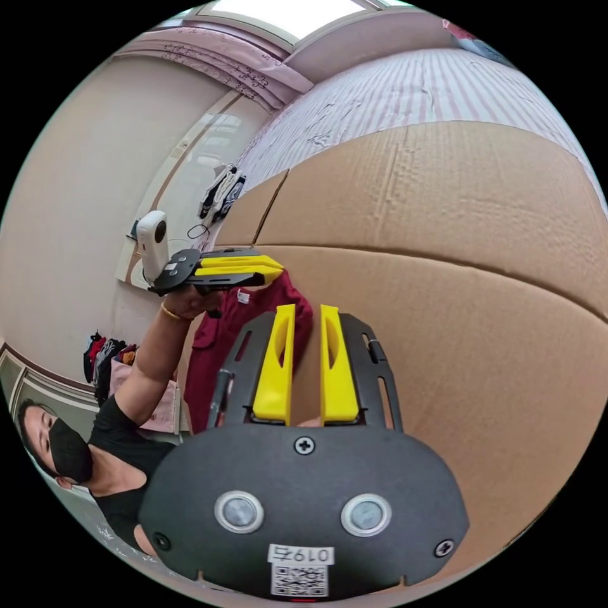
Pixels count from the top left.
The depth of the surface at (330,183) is 465 mm.
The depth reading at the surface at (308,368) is 356 mm.
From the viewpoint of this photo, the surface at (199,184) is 1857 mm away.
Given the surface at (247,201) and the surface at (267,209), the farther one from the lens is the surface at (247,201).
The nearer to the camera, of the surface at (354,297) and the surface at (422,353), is the surface at (422,353).
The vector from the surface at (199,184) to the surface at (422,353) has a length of 2984 mm.
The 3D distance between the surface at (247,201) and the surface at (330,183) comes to 773 mm.
